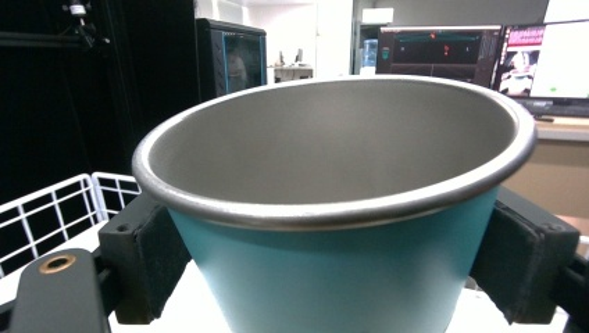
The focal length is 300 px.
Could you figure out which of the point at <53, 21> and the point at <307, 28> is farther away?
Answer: The point at <307, 28>.
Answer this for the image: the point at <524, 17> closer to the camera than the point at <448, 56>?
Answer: No.
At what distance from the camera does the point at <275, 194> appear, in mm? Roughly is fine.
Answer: 136 millimetres.
